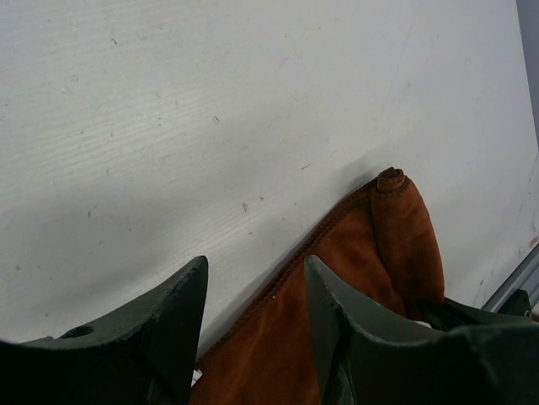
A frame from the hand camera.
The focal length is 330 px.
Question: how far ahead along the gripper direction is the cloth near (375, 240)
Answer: 9.5 centimeters

